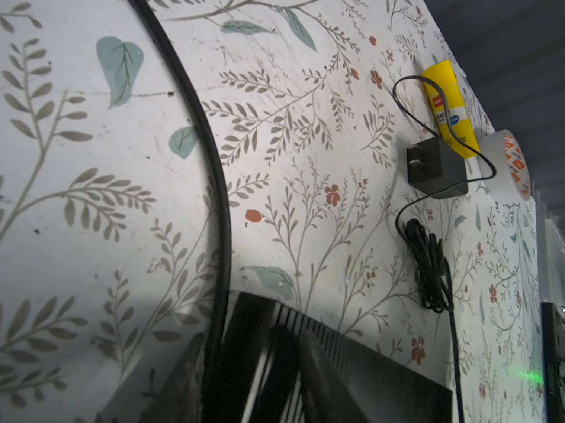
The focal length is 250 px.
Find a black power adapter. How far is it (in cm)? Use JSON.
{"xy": [436, 165], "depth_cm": 20.3}
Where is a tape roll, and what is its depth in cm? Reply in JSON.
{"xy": [510, 185], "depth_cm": 30.3}
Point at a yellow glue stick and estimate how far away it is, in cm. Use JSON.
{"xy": [438, 72], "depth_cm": 25.6}
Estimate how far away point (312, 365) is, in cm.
7.6
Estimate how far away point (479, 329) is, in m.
0.239
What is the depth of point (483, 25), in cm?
34.5
